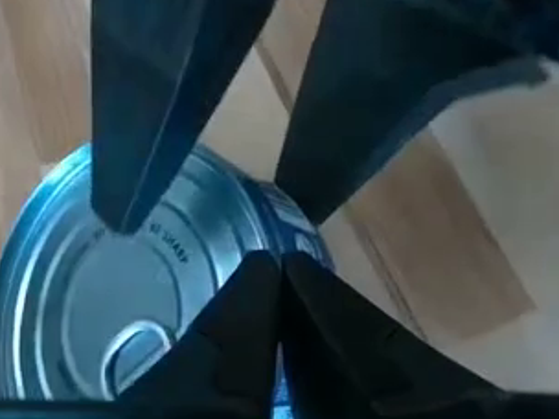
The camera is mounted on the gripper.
I need to know: is the spot at pixel (45,135) nearer the camera than the silver pull-tab lid seen at (116,324) is? True or false?
false
The spot at pixel (377,59) is how far from the camera?
15.3 centimeters
What's the depth of the spot at pixel (300,32) in this frame?
22.2 centimeters
Checking: how far is the spot at pixel (344,56) from my camera right now?
15.6 centimeters
how far away is the spot at pixel (534,272) from the camera in this shot
18.9 centimeters
Let me know the depth of the spot at pixel (333,182).
15.6 centimeters
Camera distance of the spot at pixel (447,326)?
18.1 centimeters
